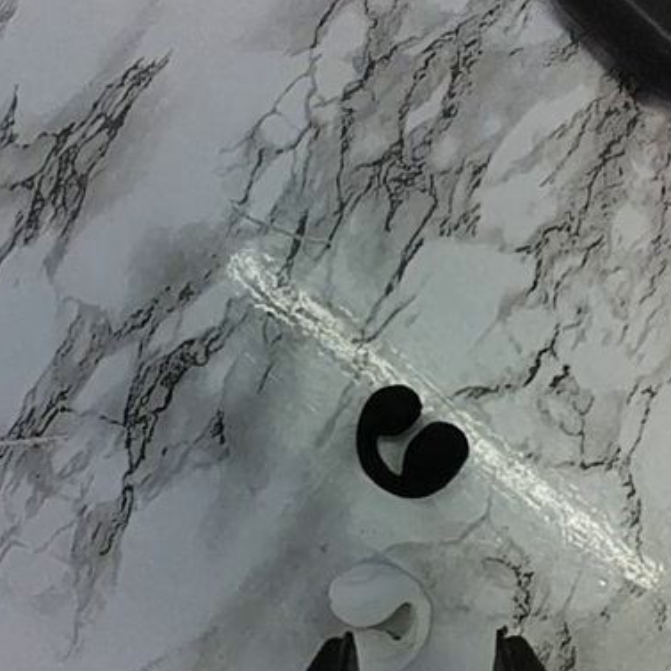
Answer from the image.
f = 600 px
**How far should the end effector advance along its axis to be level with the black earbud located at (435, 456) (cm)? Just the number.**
4.9

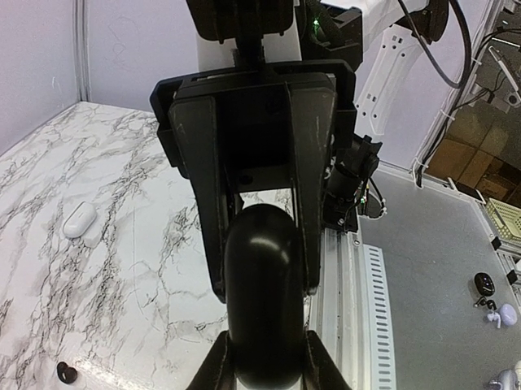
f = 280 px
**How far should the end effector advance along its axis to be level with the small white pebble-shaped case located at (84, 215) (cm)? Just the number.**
24.0

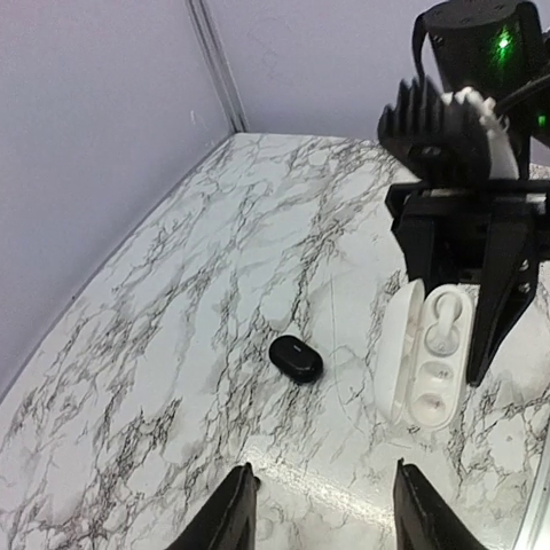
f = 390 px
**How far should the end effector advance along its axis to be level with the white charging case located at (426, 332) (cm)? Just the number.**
8.3

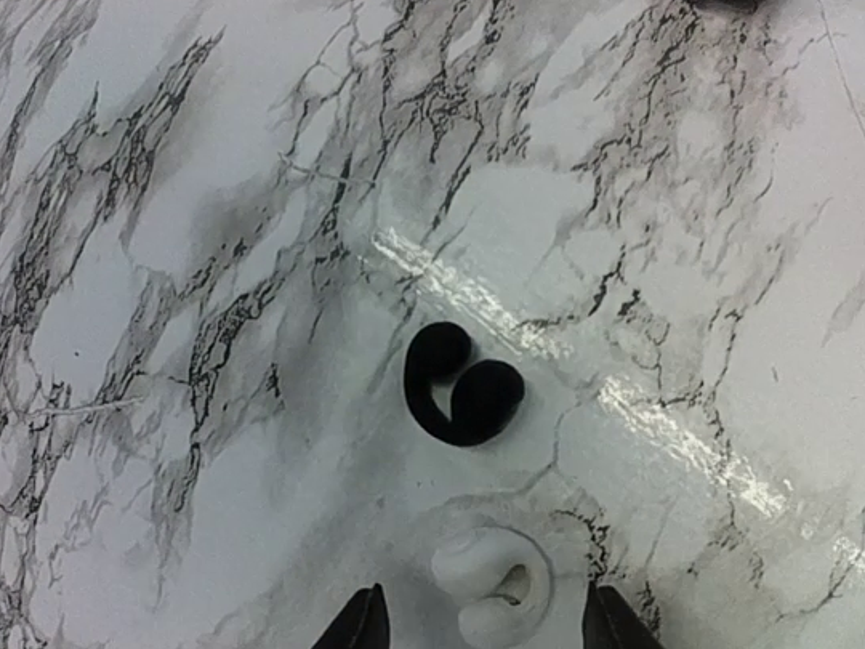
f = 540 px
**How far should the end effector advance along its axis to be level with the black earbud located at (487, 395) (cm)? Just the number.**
3.0

